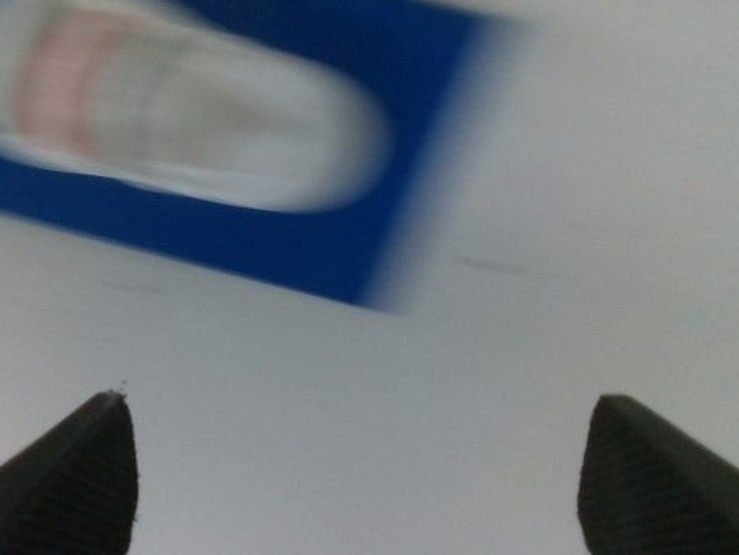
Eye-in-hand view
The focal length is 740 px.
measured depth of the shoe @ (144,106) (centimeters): 23.8
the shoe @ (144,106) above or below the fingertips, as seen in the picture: above
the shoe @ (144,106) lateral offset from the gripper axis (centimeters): left: 6.1
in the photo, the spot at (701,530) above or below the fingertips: below
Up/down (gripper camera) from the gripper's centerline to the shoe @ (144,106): up
